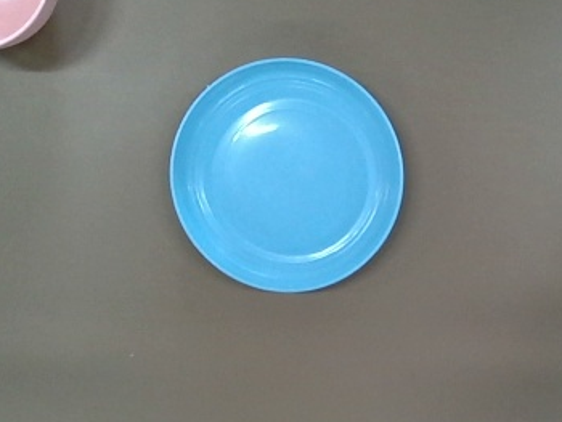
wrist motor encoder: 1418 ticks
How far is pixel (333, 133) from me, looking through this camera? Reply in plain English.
About 21.7 in.
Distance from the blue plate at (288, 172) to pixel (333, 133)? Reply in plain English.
About 2.0 in.
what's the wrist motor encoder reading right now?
1418 ticks
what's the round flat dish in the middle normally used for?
serving food
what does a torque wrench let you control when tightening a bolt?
how much torque is applied
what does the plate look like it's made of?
plastic
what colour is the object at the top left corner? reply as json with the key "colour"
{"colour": "pink"}
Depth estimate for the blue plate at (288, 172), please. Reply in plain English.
22.0 in from the camera.
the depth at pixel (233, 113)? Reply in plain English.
Looks like 22.0 in.
